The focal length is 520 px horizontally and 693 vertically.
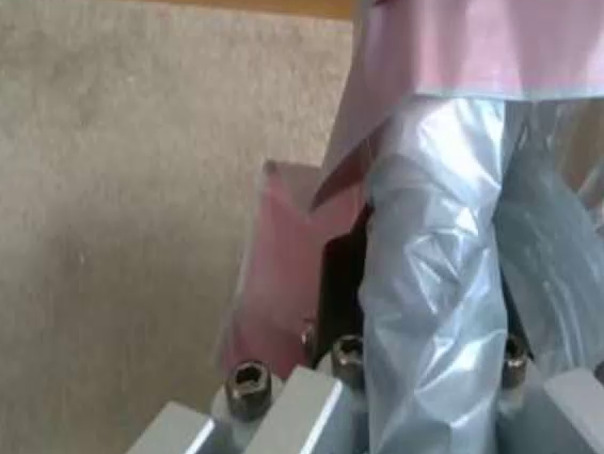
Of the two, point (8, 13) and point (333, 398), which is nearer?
point (333, 398)

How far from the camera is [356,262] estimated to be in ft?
0.410

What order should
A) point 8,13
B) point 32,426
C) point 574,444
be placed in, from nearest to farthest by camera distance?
point 574,444 < point 32,426 < point 8,13

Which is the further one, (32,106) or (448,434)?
(32,106)

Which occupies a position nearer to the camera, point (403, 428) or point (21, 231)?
point (403, 428)

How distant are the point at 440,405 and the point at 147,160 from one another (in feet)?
1.234

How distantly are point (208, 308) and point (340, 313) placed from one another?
1.002 feet

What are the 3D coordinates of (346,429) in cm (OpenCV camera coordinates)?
(0.8, 2.7, 9.3)

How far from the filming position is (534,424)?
8.8 cm

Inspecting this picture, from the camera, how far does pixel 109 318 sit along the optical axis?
0.394 meters

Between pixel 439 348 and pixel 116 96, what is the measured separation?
40.1 centimetres

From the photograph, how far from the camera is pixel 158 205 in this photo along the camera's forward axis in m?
0.423

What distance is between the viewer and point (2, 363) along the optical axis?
372mm

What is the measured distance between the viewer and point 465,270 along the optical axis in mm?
96

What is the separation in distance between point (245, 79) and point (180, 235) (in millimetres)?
123

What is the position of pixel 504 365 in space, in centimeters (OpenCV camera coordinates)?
(3.9, 2.0, 9.9)

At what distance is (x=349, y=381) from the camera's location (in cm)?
10.3

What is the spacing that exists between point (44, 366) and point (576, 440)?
374mm

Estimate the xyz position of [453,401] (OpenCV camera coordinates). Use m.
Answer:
(0.027, 0.023, 0.091)

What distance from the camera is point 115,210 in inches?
16.35

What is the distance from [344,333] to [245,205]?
331 mm

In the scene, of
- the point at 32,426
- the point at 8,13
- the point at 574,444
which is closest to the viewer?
the point at 574,444

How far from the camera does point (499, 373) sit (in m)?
0.097
